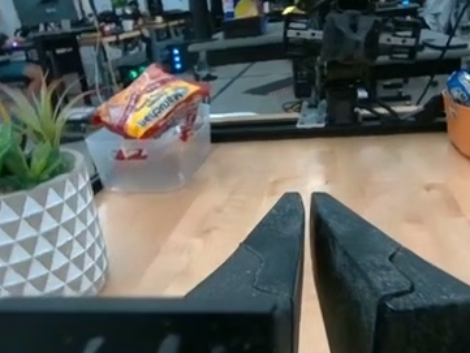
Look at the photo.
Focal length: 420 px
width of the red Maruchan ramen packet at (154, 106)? roughly 11.7 centimeters
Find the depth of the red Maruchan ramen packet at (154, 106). roughly 60.0 centimeters
